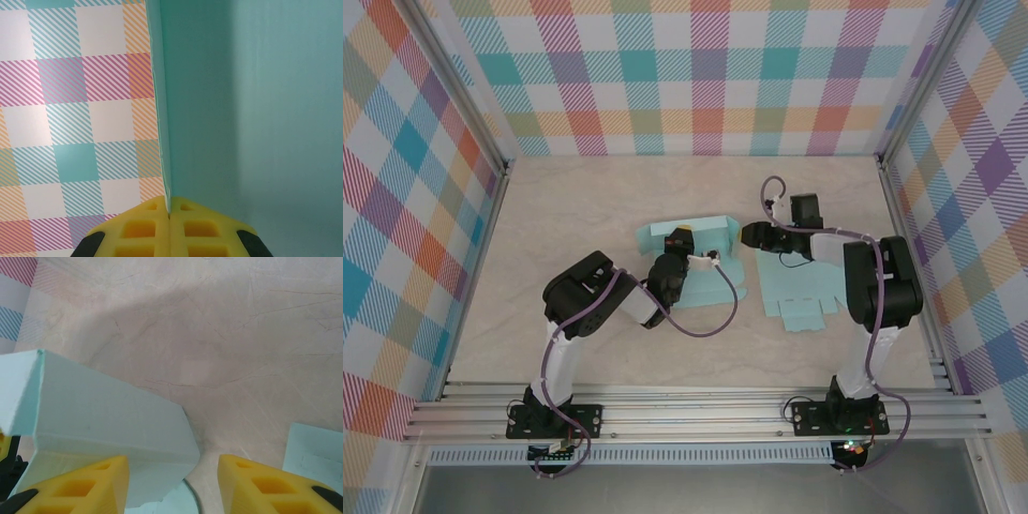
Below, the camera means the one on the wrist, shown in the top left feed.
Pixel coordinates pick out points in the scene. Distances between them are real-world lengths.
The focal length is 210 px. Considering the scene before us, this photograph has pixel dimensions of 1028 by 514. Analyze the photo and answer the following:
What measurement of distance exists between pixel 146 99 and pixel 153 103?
17mm

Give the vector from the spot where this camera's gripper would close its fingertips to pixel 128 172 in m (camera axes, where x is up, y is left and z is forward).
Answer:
(-0.061, 0.090, 0.373)

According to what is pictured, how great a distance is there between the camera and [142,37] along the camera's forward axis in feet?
1.317

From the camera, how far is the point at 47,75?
41.6 cm

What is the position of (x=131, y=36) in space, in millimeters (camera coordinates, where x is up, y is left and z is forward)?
(178, 72, 401)

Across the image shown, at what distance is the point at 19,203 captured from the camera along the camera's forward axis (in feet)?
1.582

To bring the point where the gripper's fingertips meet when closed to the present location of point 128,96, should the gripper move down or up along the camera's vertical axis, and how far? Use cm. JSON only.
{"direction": "up", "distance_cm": 10.1}

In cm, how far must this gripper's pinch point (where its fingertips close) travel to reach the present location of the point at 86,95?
38.6

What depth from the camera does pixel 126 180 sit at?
1.543 ft

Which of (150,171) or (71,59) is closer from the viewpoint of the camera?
(71,59)

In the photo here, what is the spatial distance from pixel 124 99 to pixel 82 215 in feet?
0.955

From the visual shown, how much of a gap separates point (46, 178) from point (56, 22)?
12.91 inches

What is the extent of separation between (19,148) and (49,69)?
18.5cm

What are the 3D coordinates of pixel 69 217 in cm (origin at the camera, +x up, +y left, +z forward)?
(-20.9, 23.3, 49.2)

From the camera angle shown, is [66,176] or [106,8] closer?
[106,8]

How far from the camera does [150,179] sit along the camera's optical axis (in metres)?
0.470

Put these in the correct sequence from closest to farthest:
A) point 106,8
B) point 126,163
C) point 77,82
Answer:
point 106,8
point 77,82
point 126,163

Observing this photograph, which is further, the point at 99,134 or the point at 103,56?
the point at 99,134

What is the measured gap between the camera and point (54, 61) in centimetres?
40.9

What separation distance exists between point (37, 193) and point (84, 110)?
22.9cm

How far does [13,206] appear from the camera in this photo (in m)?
0.484

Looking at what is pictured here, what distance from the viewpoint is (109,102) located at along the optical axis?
0.429m

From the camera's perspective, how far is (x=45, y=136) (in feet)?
1.461

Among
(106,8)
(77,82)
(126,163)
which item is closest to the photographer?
(106,8)

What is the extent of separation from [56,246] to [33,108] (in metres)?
0.343

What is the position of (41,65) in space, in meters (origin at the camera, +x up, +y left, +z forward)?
(0.126, 0.250, 0.411)
